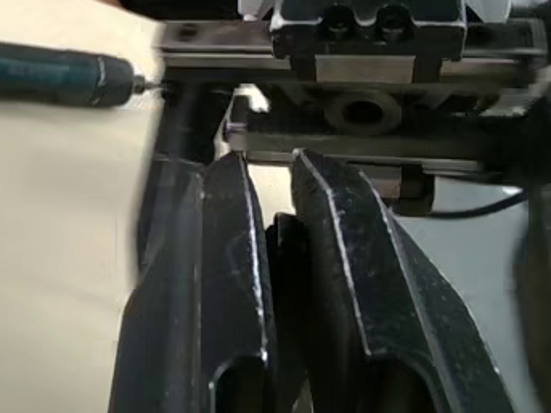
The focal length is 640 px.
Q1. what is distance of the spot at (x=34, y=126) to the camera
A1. About 15.8 in.

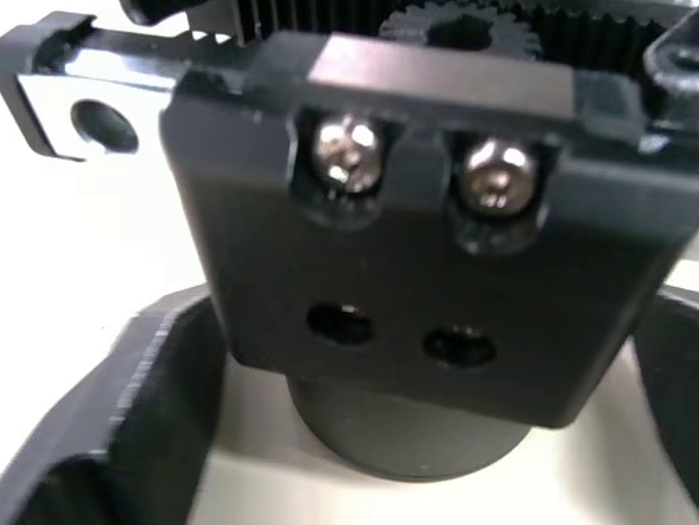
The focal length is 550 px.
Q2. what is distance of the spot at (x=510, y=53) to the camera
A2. About 2.1 in.

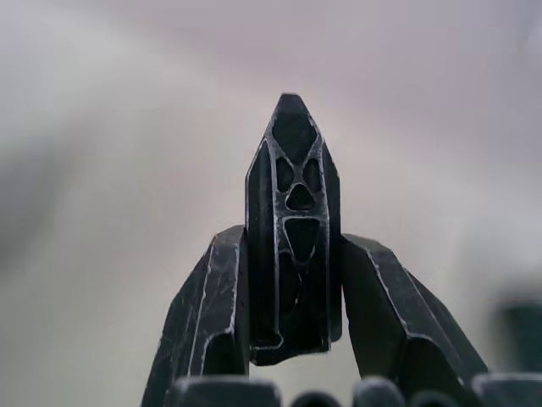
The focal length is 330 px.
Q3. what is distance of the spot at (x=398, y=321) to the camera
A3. About 2.4 in.

